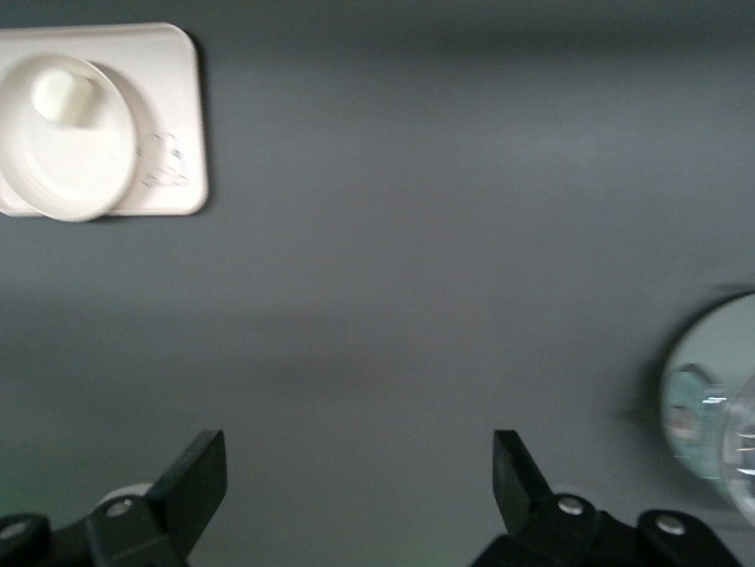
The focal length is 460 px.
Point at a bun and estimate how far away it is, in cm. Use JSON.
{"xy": [54, 93], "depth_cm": 53.3}
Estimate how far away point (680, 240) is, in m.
0.52
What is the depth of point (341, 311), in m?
0.58
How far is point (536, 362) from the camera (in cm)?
57.1
